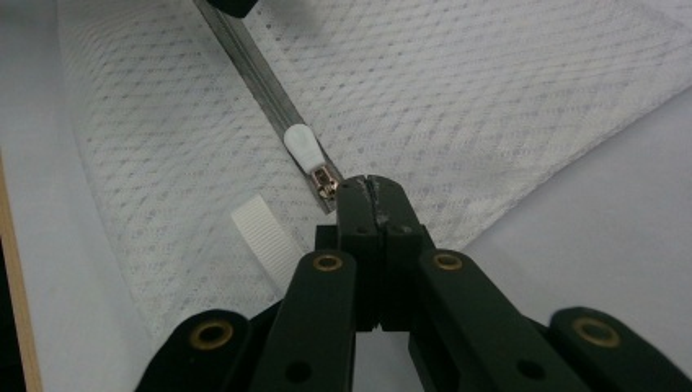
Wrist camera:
Give me the depth of the spot at (56, 200). Use centimetres. Number only.
15.7
Estimate depth: the spot at (686, 187). Use centimetres. Number only.
10.0
How far does the spot at (601, 218) lie from the point of view of this shot? Use centimetres. Number only.
10.2
